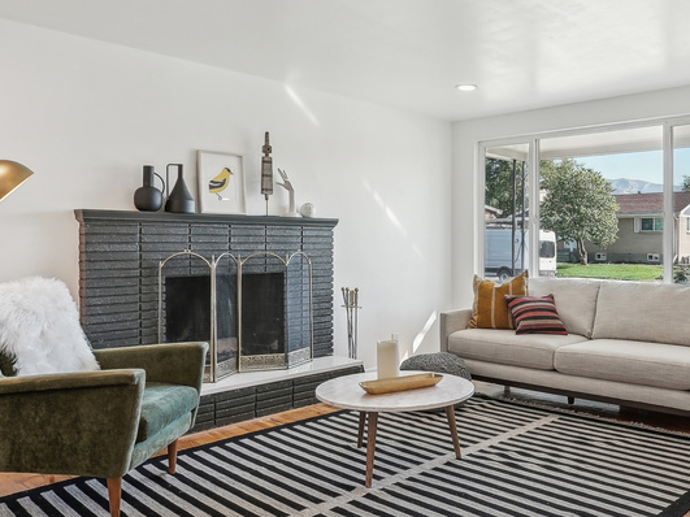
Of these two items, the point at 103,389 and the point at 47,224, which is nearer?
the point at 103,389

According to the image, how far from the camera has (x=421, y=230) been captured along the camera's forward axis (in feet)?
19.3

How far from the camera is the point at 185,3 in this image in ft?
10.8

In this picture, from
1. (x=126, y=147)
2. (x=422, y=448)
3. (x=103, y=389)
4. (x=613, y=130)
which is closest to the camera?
(x=103, y=389)

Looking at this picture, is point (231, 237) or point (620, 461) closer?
point (620, 461)

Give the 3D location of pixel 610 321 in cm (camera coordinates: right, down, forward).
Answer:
(193, 46, 444)

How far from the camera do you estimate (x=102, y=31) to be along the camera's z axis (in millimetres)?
3821

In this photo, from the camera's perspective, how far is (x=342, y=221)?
5.20m

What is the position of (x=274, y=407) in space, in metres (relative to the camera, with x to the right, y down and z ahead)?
(-0.43, 0.97, 4.33)

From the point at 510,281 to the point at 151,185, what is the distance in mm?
2729

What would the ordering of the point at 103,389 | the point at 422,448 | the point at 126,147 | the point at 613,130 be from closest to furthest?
the point at 103,389, the point at 422,448, the point at 126,147, the point at 613,130

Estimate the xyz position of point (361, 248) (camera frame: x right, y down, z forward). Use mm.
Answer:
(163, -84, 5339)

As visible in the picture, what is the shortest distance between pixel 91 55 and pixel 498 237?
11.8ft

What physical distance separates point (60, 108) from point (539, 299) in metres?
3.40

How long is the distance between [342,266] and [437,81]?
163cm

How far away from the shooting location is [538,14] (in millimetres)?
3168

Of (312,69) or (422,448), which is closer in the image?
(422,448)

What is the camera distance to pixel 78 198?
12.9 feet

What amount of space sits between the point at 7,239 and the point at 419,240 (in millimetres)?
3256

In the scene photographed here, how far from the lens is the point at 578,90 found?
4.70m

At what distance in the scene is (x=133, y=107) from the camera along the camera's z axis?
4134 millimetres

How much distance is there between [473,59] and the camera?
3995mm

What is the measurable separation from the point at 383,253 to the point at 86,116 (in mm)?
2524
